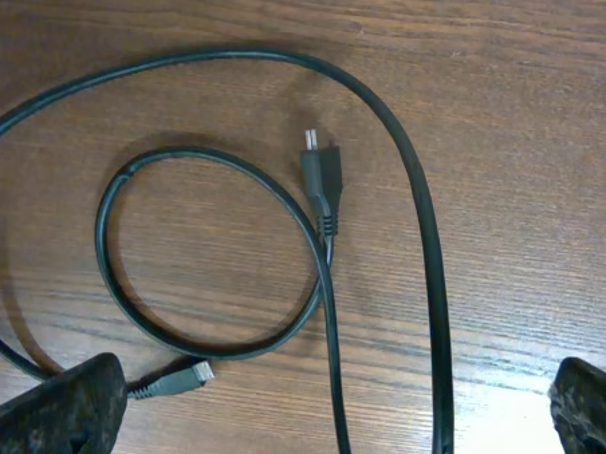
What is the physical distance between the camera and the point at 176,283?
235 mm

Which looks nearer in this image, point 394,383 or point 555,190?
point 555,190

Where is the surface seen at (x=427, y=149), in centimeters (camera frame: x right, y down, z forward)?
(6.2, -3.9, 21.1)

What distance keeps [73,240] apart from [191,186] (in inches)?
2.76

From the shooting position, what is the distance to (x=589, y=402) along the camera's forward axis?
0.078m

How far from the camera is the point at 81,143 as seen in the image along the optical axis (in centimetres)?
23.0

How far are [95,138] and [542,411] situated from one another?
274 mm

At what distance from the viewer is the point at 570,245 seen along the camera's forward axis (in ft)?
0.687

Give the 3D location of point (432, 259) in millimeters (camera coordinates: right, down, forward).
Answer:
(66, 16, 217)

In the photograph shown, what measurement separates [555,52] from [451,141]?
0.212 feet

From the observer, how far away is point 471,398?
8.88 inches

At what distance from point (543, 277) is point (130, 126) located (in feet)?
0.734

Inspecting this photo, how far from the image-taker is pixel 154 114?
8.82 inches

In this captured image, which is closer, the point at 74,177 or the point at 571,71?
the point at 571,71

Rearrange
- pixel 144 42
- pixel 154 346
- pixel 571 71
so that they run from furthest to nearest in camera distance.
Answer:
pixel 154 346, pixel 144 42, pixel 571 71

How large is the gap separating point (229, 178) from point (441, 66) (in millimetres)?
118

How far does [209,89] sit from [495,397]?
0.716 ft

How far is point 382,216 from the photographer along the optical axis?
218 millimetres

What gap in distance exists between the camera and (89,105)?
0.745ft

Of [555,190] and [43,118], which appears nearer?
[555,190]

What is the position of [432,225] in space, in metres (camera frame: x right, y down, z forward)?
(0.065, -0.001, 0.215)

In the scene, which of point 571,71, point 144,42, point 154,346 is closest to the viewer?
point 571,71

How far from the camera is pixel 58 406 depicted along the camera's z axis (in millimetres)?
77
